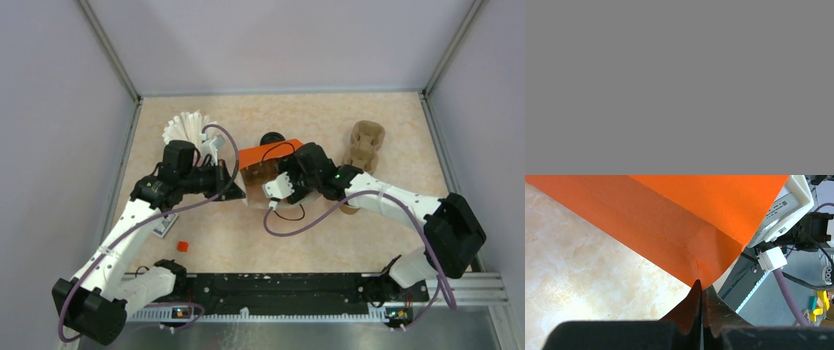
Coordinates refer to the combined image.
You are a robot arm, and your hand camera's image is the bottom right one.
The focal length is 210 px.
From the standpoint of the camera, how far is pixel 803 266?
2.274 feet

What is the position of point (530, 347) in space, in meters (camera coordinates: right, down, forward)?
(-0.178, 0.102, 0.276)

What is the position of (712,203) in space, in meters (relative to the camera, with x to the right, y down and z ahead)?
(0.014, -0.025, 0.087)

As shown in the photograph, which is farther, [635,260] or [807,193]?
[635,260]

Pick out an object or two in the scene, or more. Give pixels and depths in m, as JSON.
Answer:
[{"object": "orange bag", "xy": [687, 203], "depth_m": 0.088}]

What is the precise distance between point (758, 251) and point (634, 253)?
0.209 meters

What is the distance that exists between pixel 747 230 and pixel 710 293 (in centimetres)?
4.3

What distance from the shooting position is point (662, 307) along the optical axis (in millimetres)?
381

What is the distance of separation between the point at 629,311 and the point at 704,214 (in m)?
0.290

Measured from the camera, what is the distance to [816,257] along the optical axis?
0.753 metres

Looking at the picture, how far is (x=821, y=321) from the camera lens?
805 millimetres

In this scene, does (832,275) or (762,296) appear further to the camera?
(832,275)

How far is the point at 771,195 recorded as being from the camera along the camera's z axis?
3.42 inches

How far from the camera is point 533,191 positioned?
260 millimetres

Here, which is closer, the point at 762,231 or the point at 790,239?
the point at 762,231

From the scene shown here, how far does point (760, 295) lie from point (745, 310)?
7.0 centimetres

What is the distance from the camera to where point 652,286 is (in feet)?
1.197

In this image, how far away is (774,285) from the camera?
0.586 metres
